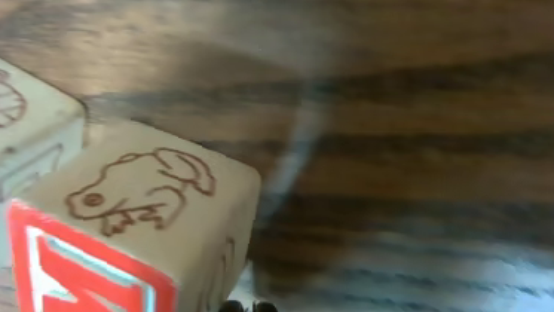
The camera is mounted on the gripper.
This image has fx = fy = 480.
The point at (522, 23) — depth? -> Approximately 0.063 metres.
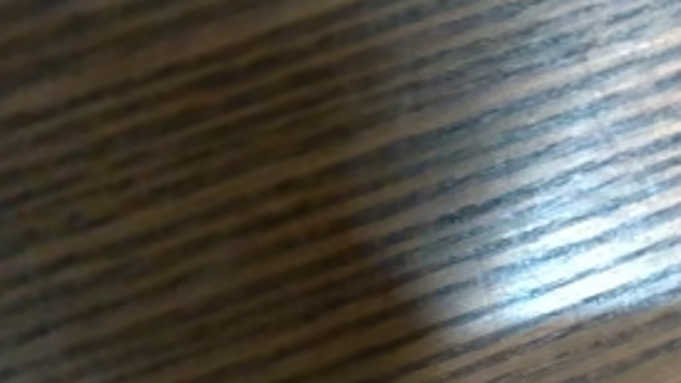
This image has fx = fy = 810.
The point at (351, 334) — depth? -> Approximately 0.088 metres.
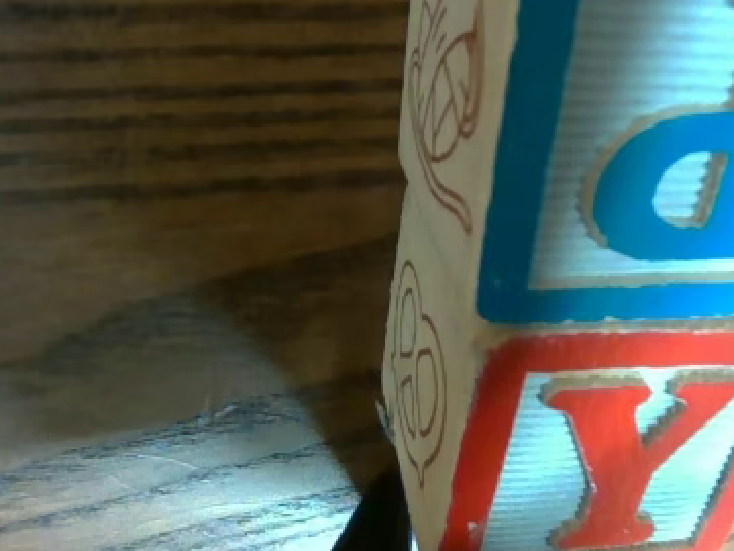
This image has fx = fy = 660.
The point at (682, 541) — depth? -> Approximately 0.062 metres.
